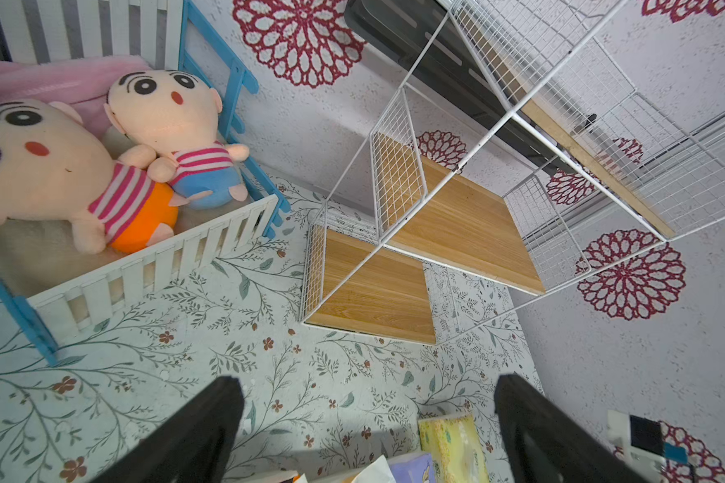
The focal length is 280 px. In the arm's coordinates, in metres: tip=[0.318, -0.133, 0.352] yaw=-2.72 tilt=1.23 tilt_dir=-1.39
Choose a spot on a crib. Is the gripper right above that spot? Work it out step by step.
Crib: pixel (54, 315)
Where the gripper would land: (211, 449)
Gap right in the picture ≈ -0.174 m
Gap up in the picture ≈ 0.087 m
Picture right, in the arm's axes = (cos(yaw), sin(yaw)) = (cos(-2.72), sin(-2.72)) = (-0.912, -0.409)
Picture up, in the arm's axes = (-sin(yaw), cos(yaw)) = (0.409, -0.912)
Move = gap right × picture right + gap up × picture up = -0.174 × (-0.912, -0.409) + 0.087 × (0.409, -0.912) = (0.194, -0.008) m
Goal = tip + move = (0.318, -0.133) + (0.194, -0.008) = (0.512, -0.141) m
Length of the move = √(0.194² + (-0.008)²) = 0.194 m
Lined up (within 0.02 m)? 0.194 ≥ 0.02, so no
